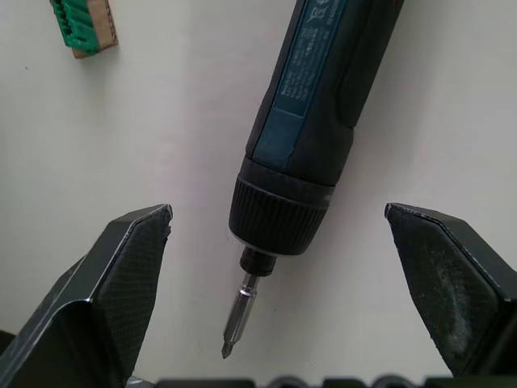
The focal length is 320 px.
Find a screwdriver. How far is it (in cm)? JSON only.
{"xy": [336, 40], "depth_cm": 9.8}
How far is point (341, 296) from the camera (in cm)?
14.6
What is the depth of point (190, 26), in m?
0.140
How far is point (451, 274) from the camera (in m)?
0.070
